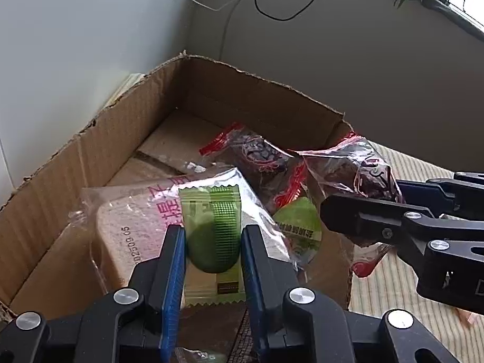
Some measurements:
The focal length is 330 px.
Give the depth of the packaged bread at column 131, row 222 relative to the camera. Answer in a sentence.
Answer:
That's 0.162 meters.
